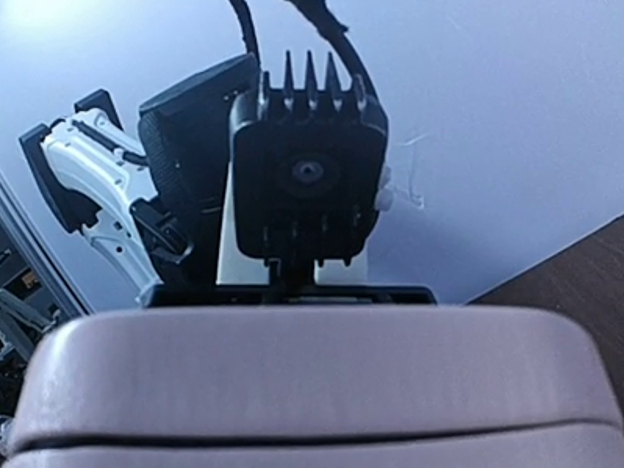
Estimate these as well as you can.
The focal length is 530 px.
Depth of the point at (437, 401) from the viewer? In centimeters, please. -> The depth of the point at (437, 401) is 5.8 cm.
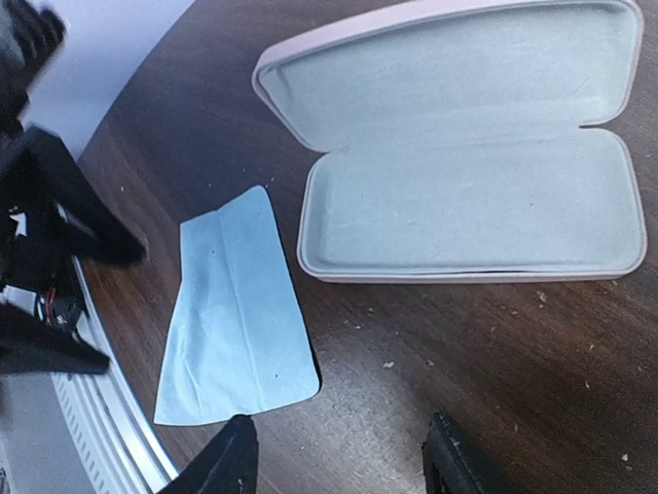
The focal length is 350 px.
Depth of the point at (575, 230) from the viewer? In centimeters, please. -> The depth of the point at (575, 230) is 13.0 cm.
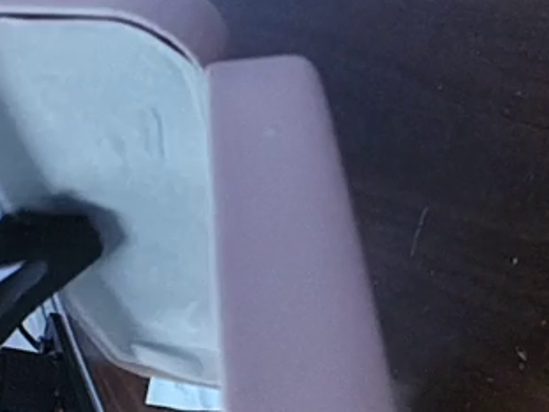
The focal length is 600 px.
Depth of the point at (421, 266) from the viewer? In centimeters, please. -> The depth of the point at (421, 266) is 21.3 cm.
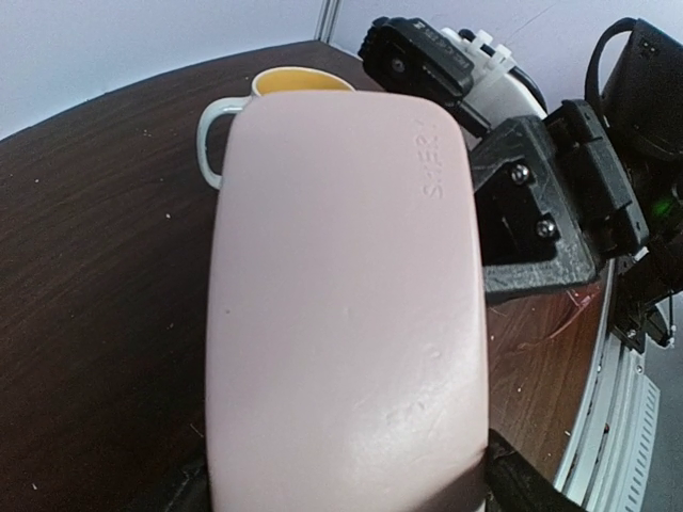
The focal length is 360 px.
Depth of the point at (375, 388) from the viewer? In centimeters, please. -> The depth of the point at (375, 388) is 7.4 cm.
